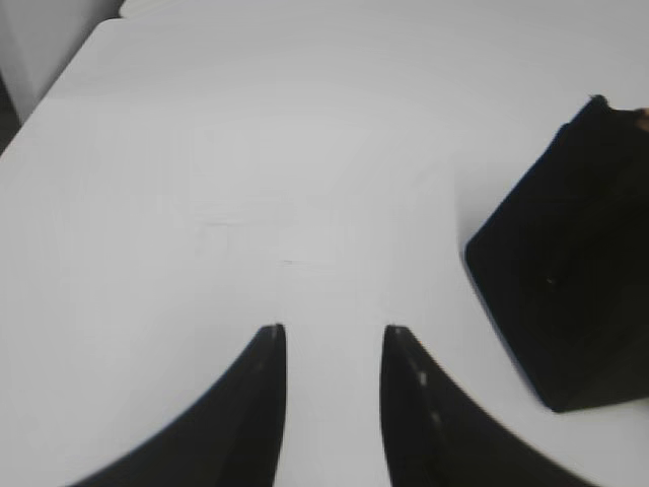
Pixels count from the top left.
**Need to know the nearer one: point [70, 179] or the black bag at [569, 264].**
the black bag at [569, 264]

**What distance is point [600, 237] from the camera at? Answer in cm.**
~26.8 centimeters

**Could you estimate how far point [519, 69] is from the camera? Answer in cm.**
~58.2 centimeters

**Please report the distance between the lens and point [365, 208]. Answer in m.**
~0.407 meters

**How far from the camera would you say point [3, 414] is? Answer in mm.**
~276 millimeters

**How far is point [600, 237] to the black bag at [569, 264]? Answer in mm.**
~27 millimeters

